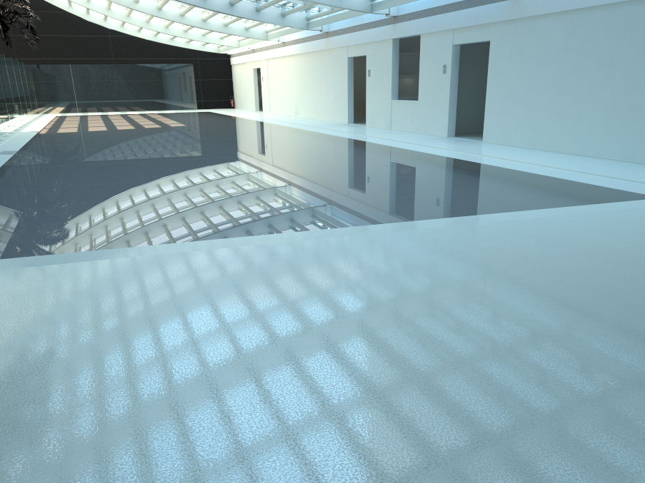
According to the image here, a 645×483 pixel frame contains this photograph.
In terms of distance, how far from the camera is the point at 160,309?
13.8 ft

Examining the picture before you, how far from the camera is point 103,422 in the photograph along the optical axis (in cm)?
270

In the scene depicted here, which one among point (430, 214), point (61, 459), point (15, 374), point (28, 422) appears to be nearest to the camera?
point (61, 459)

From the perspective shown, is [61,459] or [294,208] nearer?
[61,459]

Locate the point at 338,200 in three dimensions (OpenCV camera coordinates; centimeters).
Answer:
(21, -52, 849)

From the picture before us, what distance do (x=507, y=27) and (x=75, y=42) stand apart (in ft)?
105

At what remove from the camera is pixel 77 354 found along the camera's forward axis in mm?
3470

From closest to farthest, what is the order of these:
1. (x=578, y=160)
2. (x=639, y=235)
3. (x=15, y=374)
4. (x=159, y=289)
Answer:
1. (x=15, y=374)
2. (x=159, y=289)
3. (x=639, y=235)
4. (x=578, y=160)

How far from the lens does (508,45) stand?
1492cm

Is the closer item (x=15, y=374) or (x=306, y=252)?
(x=15, y=374)

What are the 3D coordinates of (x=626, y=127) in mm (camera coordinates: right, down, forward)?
(5475, -2019, 11660)

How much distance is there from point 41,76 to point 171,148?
26073 millimetres

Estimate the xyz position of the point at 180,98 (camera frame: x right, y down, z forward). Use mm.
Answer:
(-8809, -8669, 41153)

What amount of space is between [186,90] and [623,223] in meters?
37.6

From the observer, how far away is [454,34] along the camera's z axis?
17.1 m

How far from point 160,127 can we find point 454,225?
67.3ft

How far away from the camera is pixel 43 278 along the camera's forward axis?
4.99 m

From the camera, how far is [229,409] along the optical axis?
110 inches

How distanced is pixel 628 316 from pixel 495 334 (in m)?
0.95

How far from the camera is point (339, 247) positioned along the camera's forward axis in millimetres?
5807

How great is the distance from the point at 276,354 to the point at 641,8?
35.2ft

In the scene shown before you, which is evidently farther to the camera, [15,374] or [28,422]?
[15,374]

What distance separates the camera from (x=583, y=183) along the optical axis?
31.3ft
